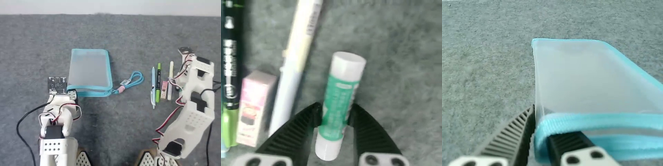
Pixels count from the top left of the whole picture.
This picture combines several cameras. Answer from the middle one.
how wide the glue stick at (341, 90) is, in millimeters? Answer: Roughly 19 mm.
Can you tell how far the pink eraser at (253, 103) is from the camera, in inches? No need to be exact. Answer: Roughly 4 in.
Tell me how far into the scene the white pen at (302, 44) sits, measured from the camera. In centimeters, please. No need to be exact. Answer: Roughly 9 cm.
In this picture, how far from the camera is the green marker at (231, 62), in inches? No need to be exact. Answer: Roughly 4 in.
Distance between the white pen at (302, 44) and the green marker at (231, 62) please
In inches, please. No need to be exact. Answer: Roughly 2 in.
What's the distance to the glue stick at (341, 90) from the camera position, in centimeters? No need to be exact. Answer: Roughly 10 cm.
